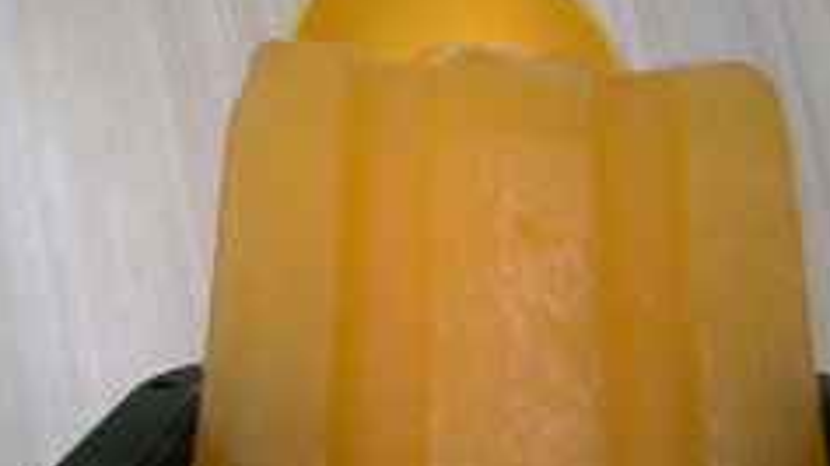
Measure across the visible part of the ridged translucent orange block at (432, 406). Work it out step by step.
Actual size ≈ 6.3 cm
Endpoints: (204, 406), (817, 406)
Size in pixels = 817 - 204 = 613 px
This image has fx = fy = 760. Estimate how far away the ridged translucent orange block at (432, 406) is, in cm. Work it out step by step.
Distance from the camera = focal length · actual size / size in pixels = 760 · 6.3 / 613 = 7.8 cm
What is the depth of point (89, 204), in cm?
20.1
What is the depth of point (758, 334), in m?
0.078
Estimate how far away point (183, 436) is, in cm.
8.0
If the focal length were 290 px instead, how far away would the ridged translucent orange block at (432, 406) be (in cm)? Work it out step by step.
Distance from the camera = focal length · actual size / size in pixels = 290 · 6.3 / 613 = 3.0 cm
